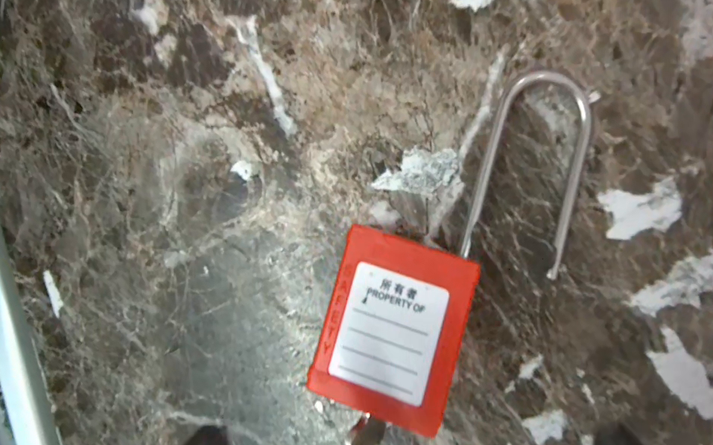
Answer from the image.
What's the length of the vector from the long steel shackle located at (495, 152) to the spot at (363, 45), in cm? 5.6 cm
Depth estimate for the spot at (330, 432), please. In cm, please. 16.6 cm
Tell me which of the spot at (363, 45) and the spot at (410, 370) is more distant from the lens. The spot at (363, 45)
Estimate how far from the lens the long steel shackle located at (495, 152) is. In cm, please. 14.3 cm
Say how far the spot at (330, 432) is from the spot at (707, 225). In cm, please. 12.9 cm
